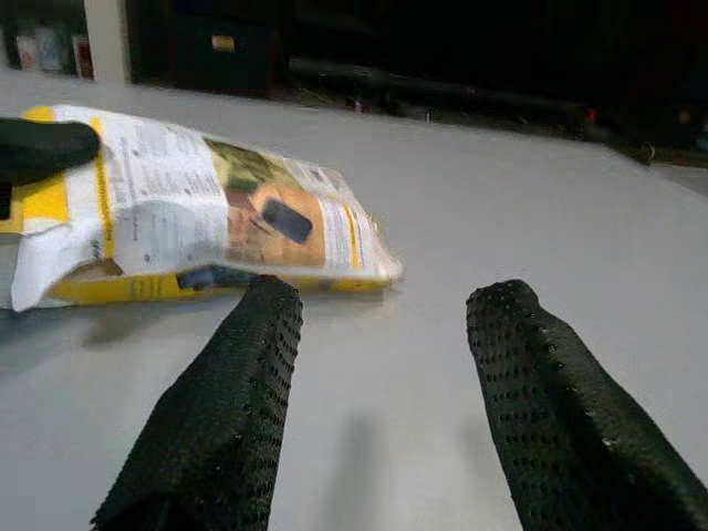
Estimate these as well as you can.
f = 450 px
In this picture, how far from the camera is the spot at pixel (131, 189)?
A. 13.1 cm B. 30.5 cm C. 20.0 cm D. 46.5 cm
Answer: C
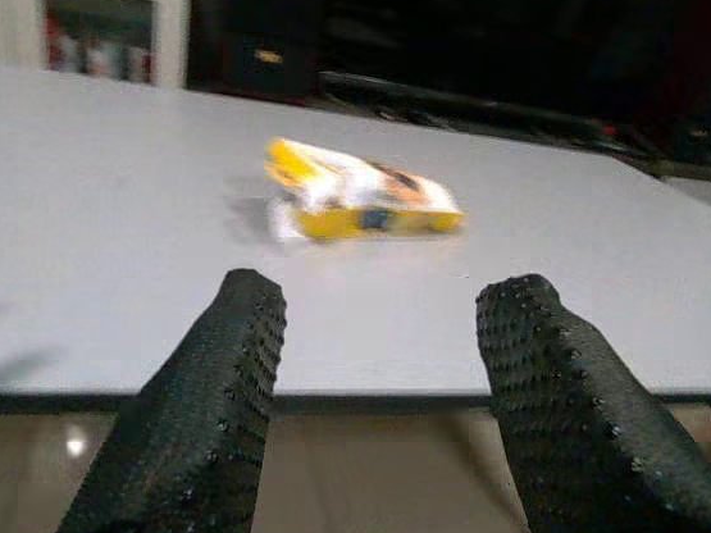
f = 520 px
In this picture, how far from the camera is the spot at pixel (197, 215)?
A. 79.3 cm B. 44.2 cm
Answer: B
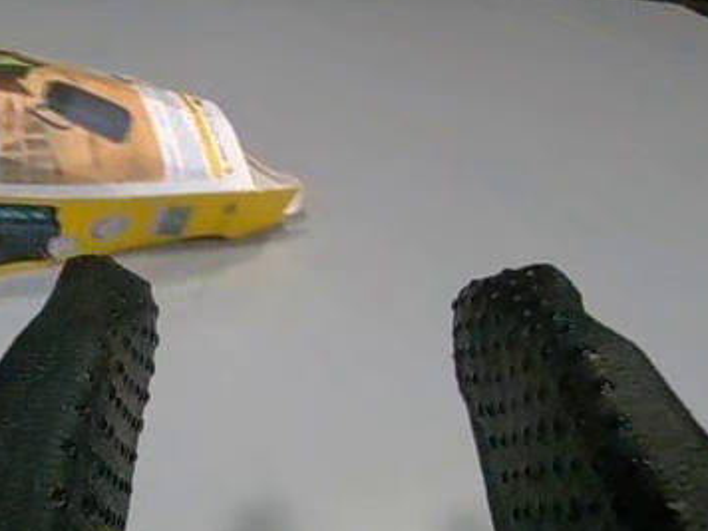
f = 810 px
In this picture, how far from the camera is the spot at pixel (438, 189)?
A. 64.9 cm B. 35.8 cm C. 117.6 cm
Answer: B
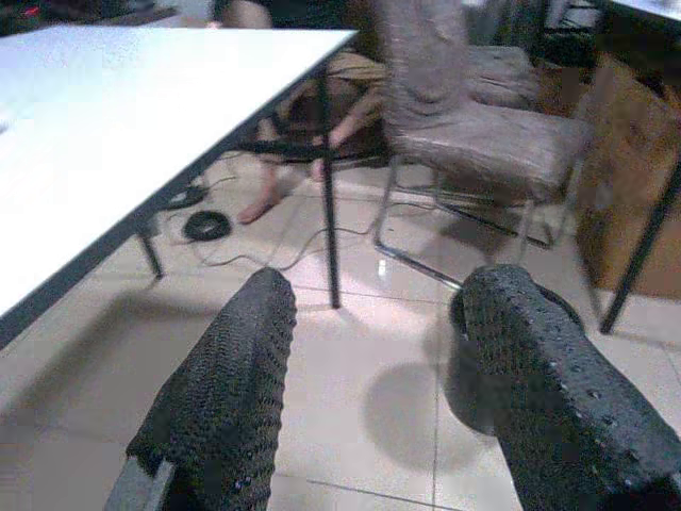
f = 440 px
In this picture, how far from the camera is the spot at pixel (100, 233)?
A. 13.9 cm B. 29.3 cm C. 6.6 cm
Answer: B
